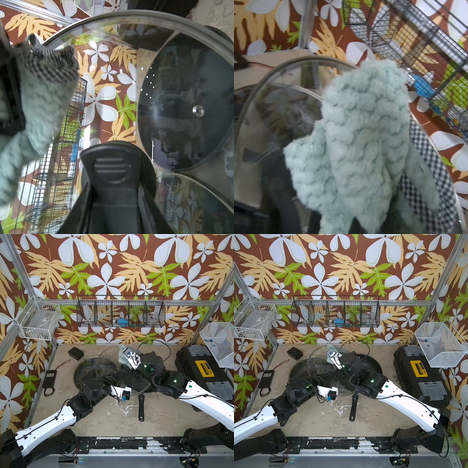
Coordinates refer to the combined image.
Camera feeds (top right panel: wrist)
Pixel (418, 14) from pixel (421, 36), distance (m)? Number only. -> 0.062
How far away from the viewer does the cloth at pixel (361, 134) sit (m)? Number only. -> 0.066
farther from camera: pixel (304, 142) or pixel (355, 20)? -> pixel (355, 20)
Tell me the distance from the camera to pixel (366, 9). Answer in m. Number only. -> 0.511
Which is closer to the camera if you compare pixel (338, 99) and pixel (421, 36)? -> pixel (338, 99)
